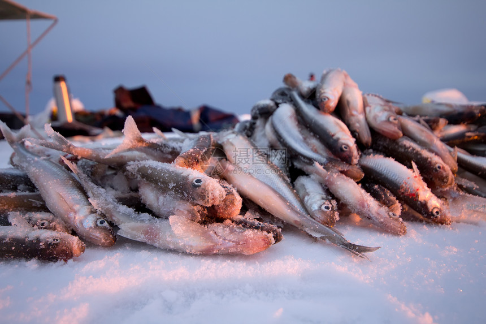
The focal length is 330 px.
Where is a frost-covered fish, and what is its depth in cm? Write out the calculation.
Position in the image: (176, 227)
Edges: (65, 161), (267, 247)
Size in the image = √((267 - 65)² + (247 - 161)²) = 220 px
Actual size ≈ 18.0 cm
Depth = focal length × actual size / size in the image = 330 × 18.0 / 220 = 27.0 cm
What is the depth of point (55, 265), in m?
0.26
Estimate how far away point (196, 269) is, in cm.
25.9
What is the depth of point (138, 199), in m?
0.33
